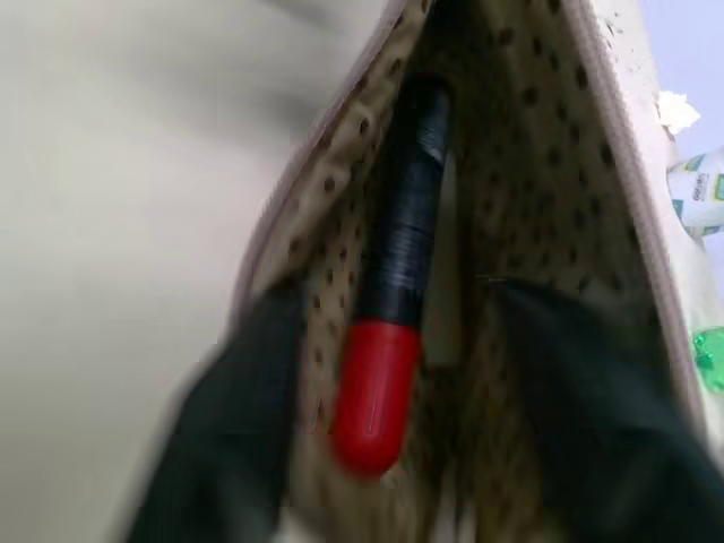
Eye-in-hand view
Where in the image do you see a marker, and how far from the camera (in cm)?

(394, 306), 14.3 centimetres

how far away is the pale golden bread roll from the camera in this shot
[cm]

I don't see any pale golden bread roll in this image.

